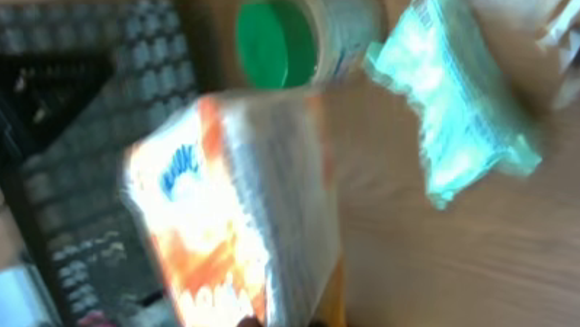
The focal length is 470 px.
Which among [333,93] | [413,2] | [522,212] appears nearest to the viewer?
[522,212]

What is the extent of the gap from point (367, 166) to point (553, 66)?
180 mm

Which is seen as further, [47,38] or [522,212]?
[47,38]

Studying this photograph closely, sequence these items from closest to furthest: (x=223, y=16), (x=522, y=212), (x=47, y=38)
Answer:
(x=522, y=212), (x=47, y=38), (x=223, y=16)

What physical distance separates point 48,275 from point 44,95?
0.25 m

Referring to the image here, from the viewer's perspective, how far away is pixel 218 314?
0.12 meters

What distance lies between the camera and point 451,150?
26.5 centimetres

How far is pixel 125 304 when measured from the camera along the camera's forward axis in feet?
1.79

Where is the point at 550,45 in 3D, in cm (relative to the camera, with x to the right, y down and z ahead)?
(13.2, -5.9, 23.5)

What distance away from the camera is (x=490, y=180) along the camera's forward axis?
29.1 centimetres

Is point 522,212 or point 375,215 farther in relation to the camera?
point 375,215

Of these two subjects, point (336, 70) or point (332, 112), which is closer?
point (336, 70)

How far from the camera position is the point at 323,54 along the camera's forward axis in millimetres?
301

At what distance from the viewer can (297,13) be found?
29.5 centimetres

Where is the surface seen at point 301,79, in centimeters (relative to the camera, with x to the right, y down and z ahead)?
(0.8, -5.4, 30.4)

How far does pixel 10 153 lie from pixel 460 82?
10.98 inches

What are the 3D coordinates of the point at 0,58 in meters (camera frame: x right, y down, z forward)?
(-0.178, -0.064, 0.293)

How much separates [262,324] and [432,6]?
0.740 feet

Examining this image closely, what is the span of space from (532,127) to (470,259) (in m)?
0.11

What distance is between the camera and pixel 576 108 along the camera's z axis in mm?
234

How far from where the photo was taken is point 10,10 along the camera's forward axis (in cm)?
42.6

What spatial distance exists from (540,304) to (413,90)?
154 mm

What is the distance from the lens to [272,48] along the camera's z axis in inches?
11.92
